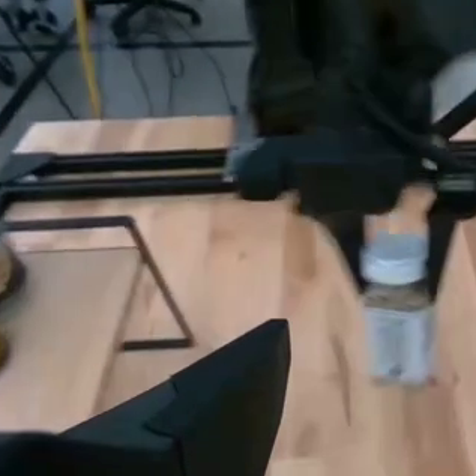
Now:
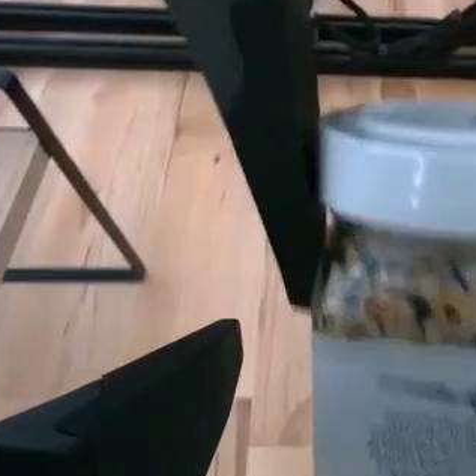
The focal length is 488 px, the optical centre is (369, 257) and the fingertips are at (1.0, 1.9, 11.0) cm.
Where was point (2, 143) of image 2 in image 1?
[121, 257]
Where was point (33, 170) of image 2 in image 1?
[137, 274]
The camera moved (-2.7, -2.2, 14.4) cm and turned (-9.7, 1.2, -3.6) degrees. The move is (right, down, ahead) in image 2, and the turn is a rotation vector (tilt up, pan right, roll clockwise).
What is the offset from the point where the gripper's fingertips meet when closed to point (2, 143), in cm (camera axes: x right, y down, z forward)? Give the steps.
In image 1: (121, 257)
Lens distortion: small
Corrected for the turn = (121, 257) rotated by (9.7, -1.2, 3.6) degrees = (107, 157)
Shift in x = 107 − 2 = 105 px
Pixels from centre = 107 − 369 = -262 px
Depth = (focal length × move right − pixels from centre × move ahead) / shift = (488 × (-2.7) − (-262) × 14.4) / 105 = (-1317.6 − (-3772.8)) / 105 = 2455.2 / 105 = 23.4 cm
Right of the camera ≈ -17.9 cm
Down from the camera ≈ -5.5 cm
From the fingertips = (right, down, depth) − fingertips = (-17.9, -5.5, 23.4) − (1.0, 1.9, 11.0) = (-18.9, -7.4, 12.4) cm
Would closing now pinch that exact spot? no
